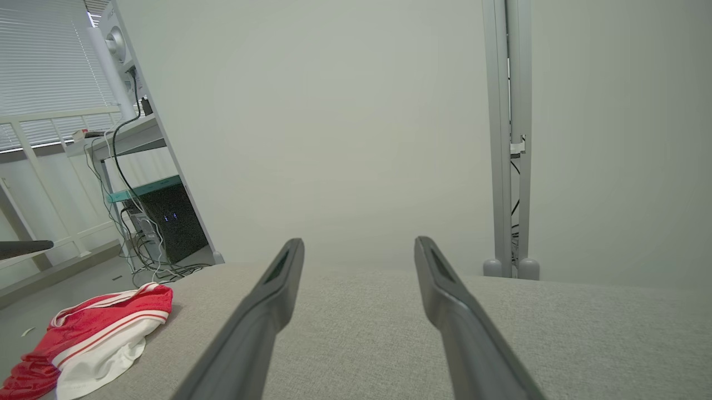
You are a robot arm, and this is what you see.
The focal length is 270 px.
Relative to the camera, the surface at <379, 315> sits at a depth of 31 cm.
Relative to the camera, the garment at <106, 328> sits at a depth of 34 cm.
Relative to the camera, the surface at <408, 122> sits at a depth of 56 cm.
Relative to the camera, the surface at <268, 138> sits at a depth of 72 cm.
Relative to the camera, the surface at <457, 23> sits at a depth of 47 cm.
